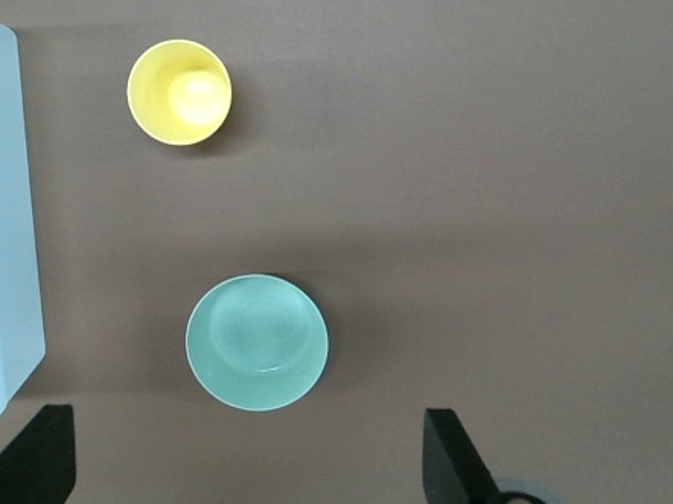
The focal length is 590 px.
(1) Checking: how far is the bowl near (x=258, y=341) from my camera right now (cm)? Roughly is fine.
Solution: Around 54 cm.
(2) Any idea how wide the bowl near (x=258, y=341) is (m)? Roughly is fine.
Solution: I'd say 0.12 m.
